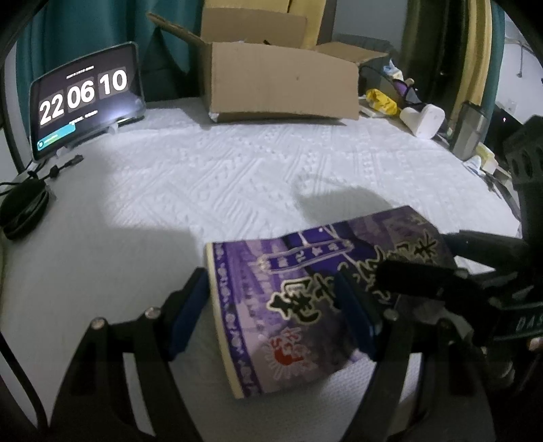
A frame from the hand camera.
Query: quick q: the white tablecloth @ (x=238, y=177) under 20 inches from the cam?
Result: yep
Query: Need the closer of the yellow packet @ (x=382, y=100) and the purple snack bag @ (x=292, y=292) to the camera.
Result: the purple snack bag
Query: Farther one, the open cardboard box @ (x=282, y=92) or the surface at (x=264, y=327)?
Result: the open cardboard box @ (x=282, y=92)
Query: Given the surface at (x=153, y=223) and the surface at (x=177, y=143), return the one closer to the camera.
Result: the surface at (x=153, y=223)
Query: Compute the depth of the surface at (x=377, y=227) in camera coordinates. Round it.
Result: 6 inches
